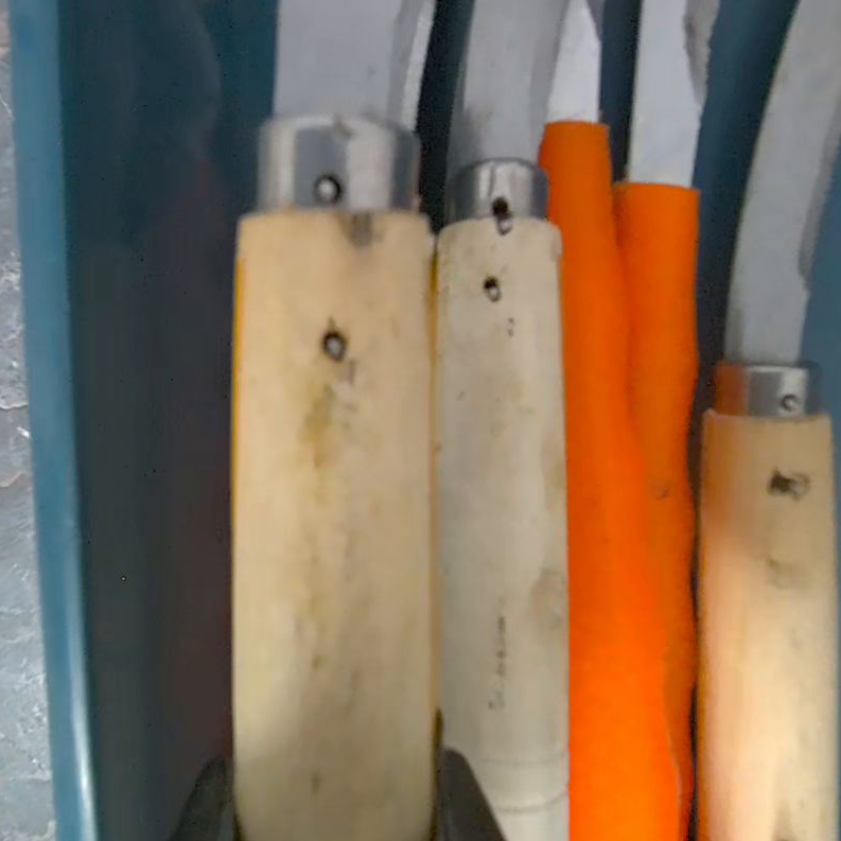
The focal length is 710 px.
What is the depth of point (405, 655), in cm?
7.1
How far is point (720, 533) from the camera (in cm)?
12.7
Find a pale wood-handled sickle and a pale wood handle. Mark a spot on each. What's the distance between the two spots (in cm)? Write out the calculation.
Pale wood-handled sickle: at (771, 536), depth ≈ 12.3 cm
Pale wood handle: at (333, 619), depth ≈ 6.8 cm
Difference across the image ≈ 7.6 cm
Depth difference = 12.3 - 6.8 = 5.5 cm
Total distance = √(difference across the image² + depth difference²) = √(7.6² + 5.5²) = 9.4 cm
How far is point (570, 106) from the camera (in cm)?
12.5
